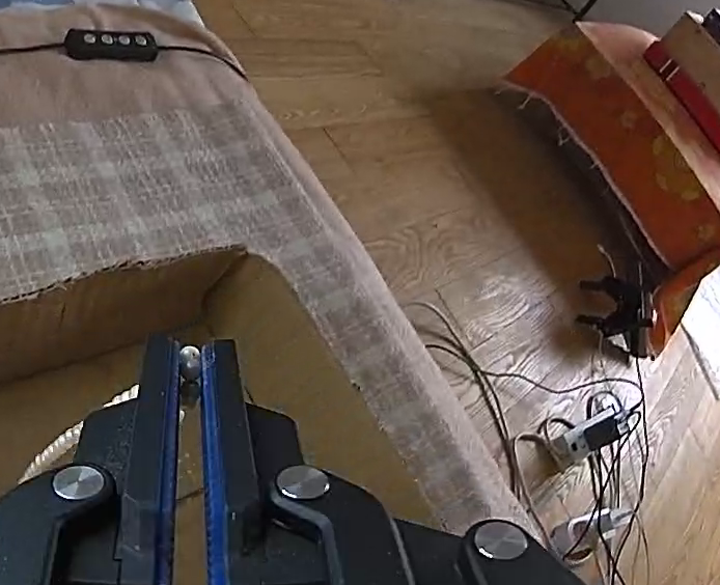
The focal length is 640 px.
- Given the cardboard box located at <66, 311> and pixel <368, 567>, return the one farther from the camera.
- The cardboard box located at <66, 311>.
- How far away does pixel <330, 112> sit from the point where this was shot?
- 111.6 cm.
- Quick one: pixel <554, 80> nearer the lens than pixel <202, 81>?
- No.
